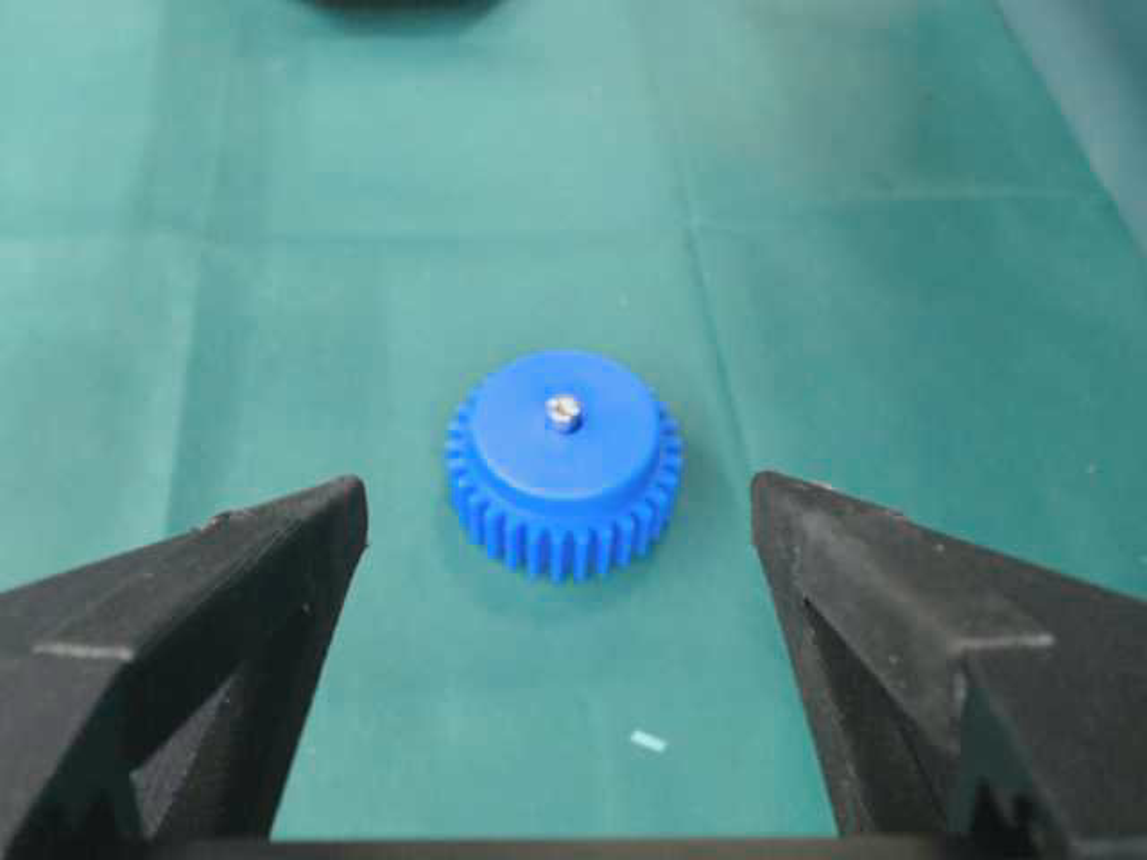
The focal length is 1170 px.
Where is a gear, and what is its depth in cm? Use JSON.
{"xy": [565, 459], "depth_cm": 42.1}
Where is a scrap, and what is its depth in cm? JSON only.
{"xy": [647, 739], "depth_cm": 40.0}
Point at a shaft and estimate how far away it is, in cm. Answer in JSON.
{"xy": [561, 414], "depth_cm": 42.9}
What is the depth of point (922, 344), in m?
0.520
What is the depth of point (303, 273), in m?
0.526
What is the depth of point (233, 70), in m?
0.607
